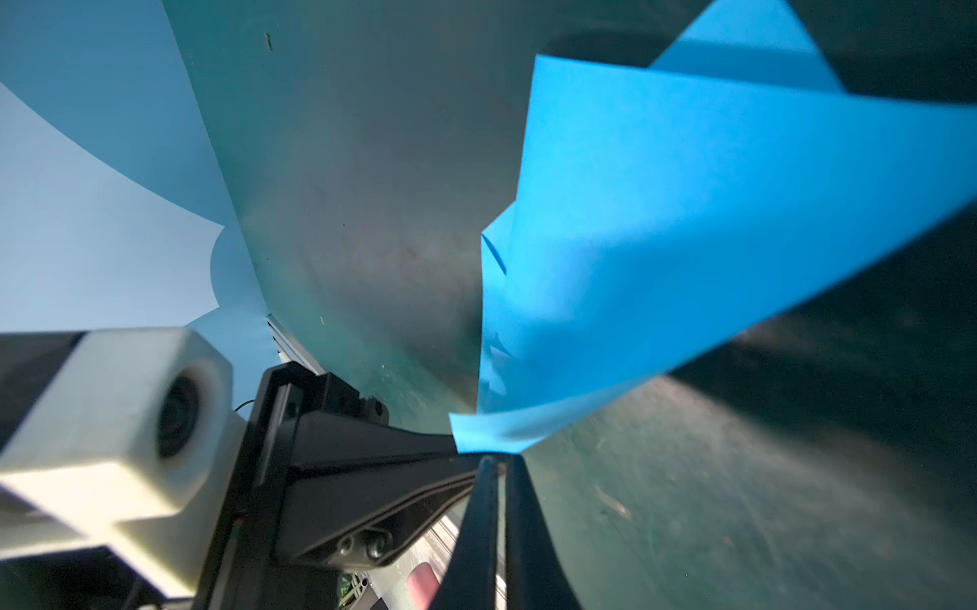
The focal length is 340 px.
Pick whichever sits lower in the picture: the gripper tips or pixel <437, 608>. pixel <437, 608>
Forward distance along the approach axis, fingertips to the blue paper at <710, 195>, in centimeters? 1.4 cm
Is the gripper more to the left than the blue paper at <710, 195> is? yes
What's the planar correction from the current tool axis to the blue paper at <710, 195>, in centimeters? 5.0 cm to the right, then 6.9 cm up
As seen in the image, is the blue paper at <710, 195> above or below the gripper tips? above
